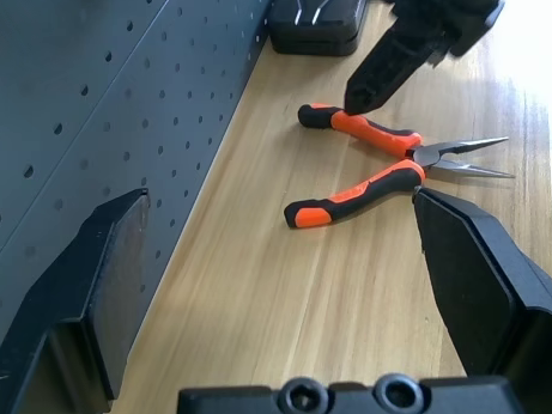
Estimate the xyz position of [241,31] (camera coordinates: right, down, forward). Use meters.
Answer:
(-0.029, -0.145, 0.381)

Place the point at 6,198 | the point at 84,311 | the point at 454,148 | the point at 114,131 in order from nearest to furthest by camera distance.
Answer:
the point at 84,311 < the point at 6,198 < the point at 114,131 < the point at 454,148

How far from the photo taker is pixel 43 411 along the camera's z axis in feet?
0.239

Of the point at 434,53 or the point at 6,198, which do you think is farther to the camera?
the point at 434,53

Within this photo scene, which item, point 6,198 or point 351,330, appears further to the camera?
point 351,330

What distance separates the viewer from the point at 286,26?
40.9cm

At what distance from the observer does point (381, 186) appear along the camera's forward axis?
32.1cm

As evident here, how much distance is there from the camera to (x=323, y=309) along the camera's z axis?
0.294 m

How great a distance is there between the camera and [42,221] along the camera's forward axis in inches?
8.04

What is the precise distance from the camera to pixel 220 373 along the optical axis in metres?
0.280

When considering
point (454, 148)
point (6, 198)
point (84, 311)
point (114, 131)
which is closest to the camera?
point (84, 311)

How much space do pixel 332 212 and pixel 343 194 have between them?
0.015 metres

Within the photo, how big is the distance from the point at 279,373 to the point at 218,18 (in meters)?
0.251

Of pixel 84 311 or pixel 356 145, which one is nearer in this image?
pixel 84 311

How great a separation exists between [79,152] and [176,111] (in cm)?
9.5

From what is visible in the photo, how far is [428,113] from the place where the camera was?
0.373 metres

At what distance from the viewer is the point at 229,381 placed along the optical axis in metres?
0.278

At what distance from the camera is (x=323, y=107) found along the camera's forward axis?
374mm

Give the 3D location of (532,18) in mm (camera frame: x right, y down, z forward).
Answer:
(235, -173, 423)

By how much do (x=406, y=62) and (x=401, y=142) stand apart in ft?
0.195

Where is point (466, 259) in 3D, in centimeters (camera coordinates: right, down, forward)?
(4.1, 1.1, 10.1)

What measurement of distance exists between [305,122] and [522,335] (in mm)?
306

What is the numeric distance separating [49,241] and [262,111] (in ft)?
0.745
